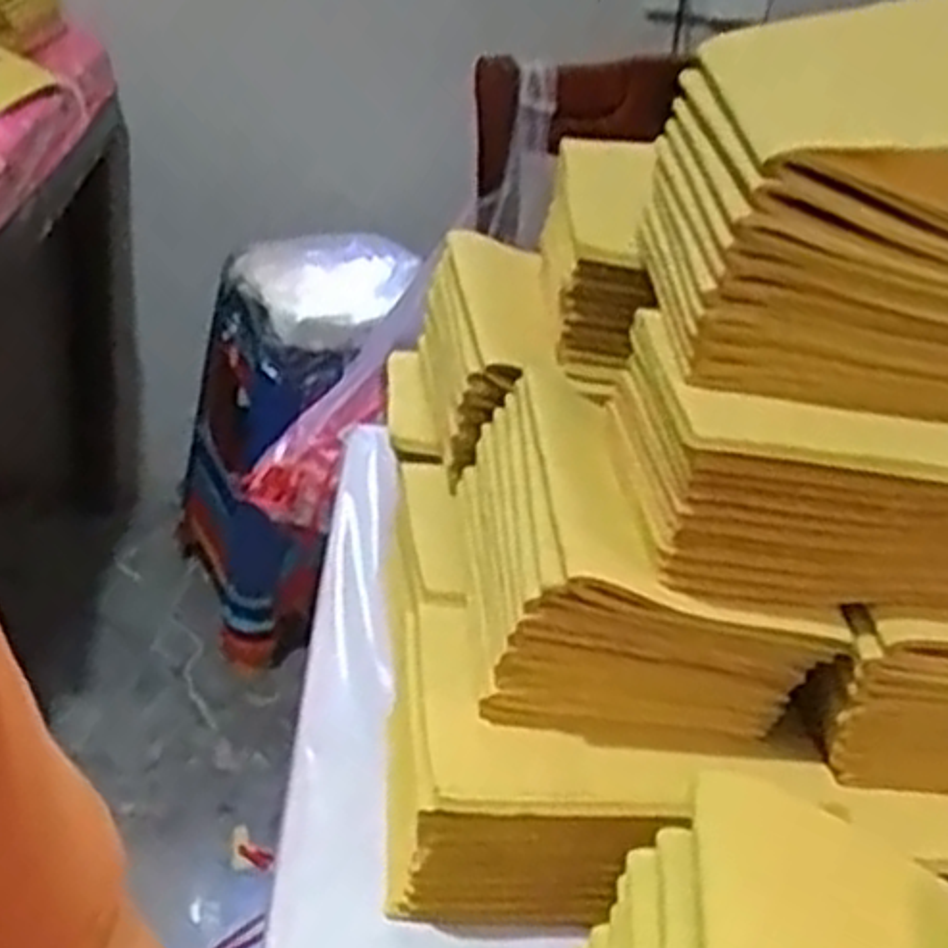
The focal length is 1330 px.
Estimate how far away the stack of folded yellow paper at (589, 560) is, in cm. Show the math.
Edges: (465, 468), (770, 728)
True span ≈ 17.2 cm
Span in pixels = √((770 - 465)² + (728 - 468)²) = 401 px
Distance from the camera = focal length × true span / span in pixels = 1330 × 17.2 / 401 = 57.0 cm
